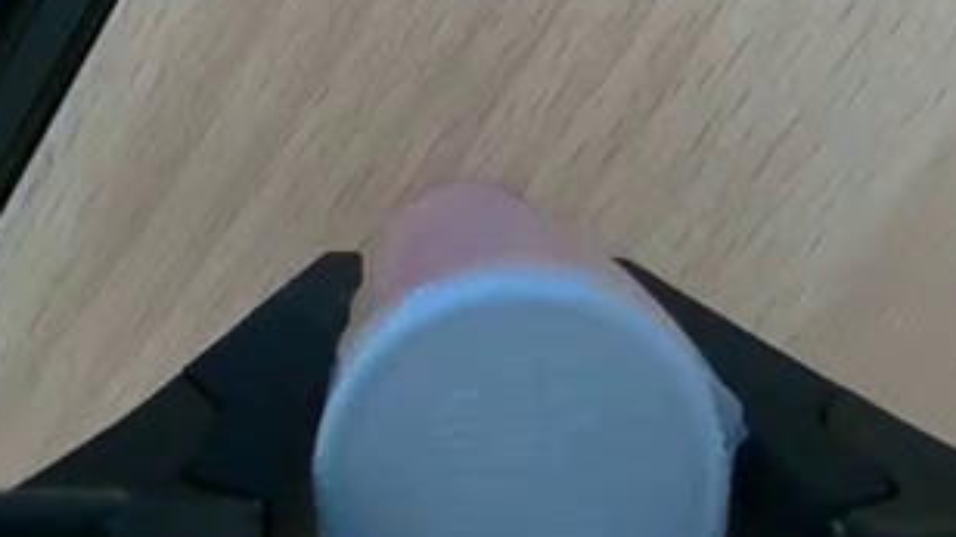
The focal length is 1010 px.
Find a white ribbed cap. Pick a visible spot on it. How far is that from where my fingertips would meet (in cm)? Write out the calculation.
Where the fingertips would meet: at (481, 306), depth ≈ 11.0 cm
White ribbed cap: at (526, 436), depth ≈ 6.3 cm
Forward = object depth − fingertip depth = 6.3 − 11.0 = -4.7 cm
Right of the fingertips ≈ -0.1 cm
Down from the fingertips ≈ 0.0 cm
Straight-line distance = √(forward² + right² + down²) = √((-4.7)² + (-0.1)² + 0.0²) = 4.7 cm
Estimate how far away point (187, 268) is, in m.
0.131
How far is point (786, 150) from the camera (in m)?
0.120
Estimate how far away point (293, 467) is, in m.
0.065
